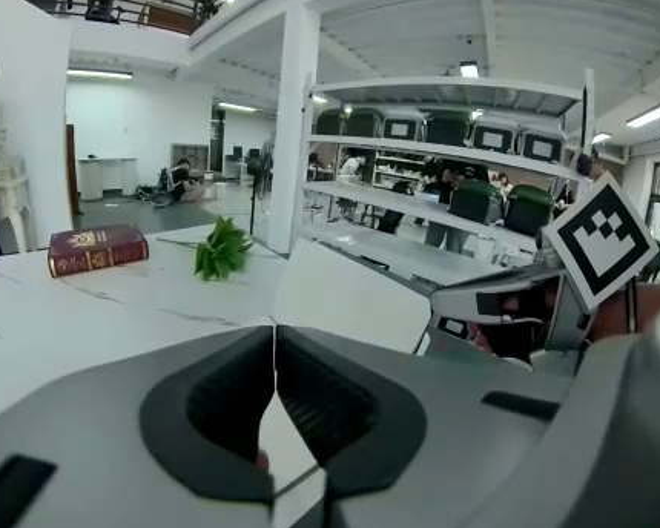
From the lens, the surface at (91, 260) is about 13.0 inches away.
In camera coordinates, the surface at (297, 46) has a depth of 55.8 inches.
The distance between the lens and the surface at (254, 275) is 19.7 inches.
